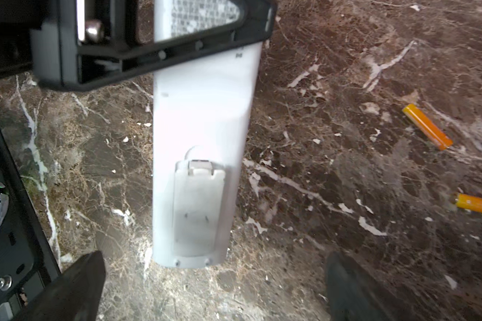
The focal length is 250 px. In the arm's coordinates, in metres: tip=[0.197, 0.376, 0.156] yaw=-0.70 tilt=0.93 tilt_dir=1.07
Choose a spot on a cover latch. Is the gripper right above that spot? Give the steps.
Cover latch: at (201, 166)
Going straight down, the gripper lands at: (252, 257)
Offset right in the image ≈ -0.009 m
Offset up in the image ≈ 0.041 m
Image right, in the arm's axes = (cos(yaw), sin(yaw)) = (cos(-0.70), sin(-0.70)) = (0.765, -0.644)
Image up, in the arm's axes = (-sin(yaw), cos(yaw)) = (0.644, 0.765)
Move = offset right * image right + offset up * image up = -0.009 * (0.765, -0.644) + 0.041 * (0.644, 0.765) = (0.020, 0.037) m
Goal = tip + move = (0.197, 0.376) + (0.020, 0.037) = (0.217, 0.413) m
Distance to move = sqrt(0.020^2 + 0.037^2) = 0.042 m
Lined up (within 0.02 m)? 0.042 >= 0.02, so no
